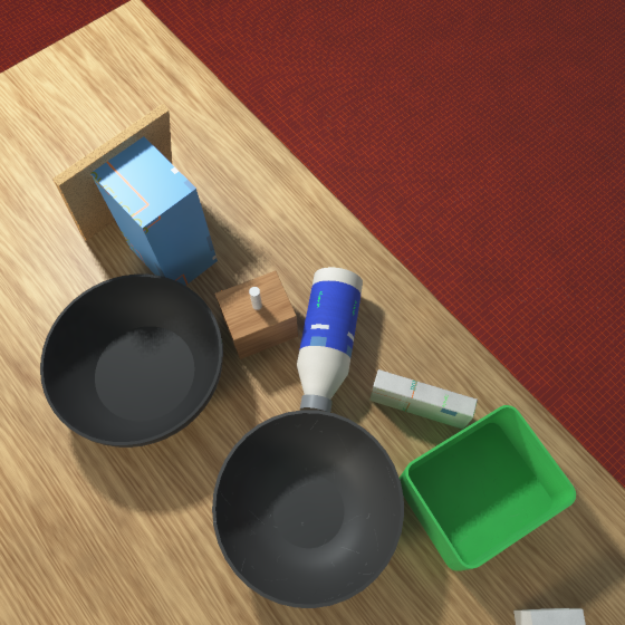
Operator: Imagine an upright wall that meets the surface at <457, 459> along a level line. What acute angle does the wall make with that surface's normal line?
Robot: roughly 0 degrees
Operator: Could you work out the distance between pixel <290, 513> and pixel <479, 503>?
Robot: roughly 17.9 centimetres
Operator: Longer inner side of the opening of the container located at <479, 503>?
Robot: roughly 11.7 centimetres
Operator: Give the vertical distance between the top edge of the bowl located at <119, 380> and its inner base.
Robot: roughly 5.3 centimetres
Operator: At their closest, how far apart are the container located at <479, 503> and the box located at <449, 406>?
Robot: roughly 0.5 centimetres
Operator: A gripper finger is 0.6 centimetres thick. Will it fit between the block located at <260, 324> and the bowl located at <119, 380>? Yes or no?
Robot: yes
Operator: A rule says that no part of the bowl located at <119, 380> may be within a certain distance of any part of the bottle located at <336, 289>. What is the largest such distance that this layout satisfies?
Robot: roughly 7.3 centimetres
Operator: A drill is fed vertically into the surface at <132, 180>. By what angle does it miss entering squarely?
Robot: roughly 0 degrees
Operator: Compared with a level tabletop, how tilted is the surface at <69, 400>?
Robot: roughly 54 degrees
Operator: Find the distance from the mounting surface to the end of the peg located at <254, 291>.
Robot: roughly 3.3 centimetres
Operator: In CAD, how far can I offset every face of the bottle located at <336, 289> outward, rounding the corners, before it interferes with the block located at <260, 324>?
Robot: roughly 0.7 centimetres
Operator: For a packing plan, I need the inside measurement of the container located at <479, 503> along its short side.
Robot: roughly 9.7 centimetres
